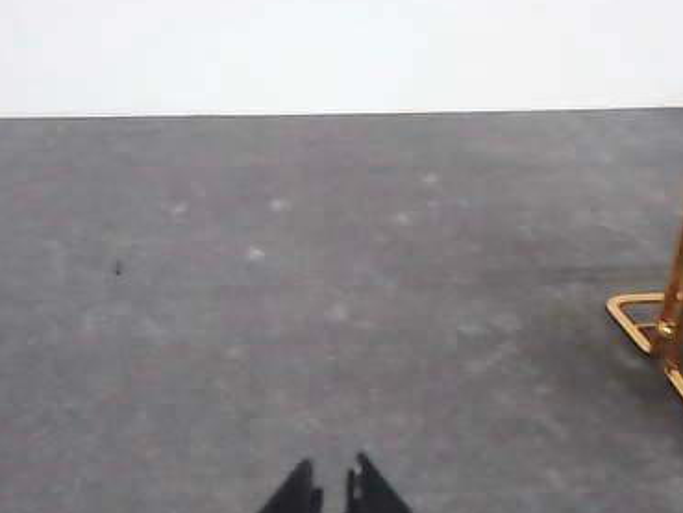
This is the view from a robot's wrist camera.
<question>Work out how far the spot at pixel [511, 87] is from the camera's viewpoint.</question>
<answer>Approximately 29.1 inches.</answer>
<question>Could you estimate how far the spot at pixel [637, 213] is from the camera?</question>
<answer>About 21.6 inches.</answer>
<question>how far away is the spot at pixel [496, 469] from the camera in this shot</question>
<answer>About 12.8 inches.</answer>
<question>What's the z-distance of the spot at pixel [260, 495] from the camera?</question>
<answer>Estimated at 12.2 inches.</answer>
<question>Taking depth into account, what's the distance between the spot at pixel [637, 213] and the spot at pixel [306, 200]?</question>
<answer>roughly 8.5 inches</answer>
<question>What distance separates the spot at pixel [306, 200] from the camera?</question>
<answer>About 22.1 inches.</answer>
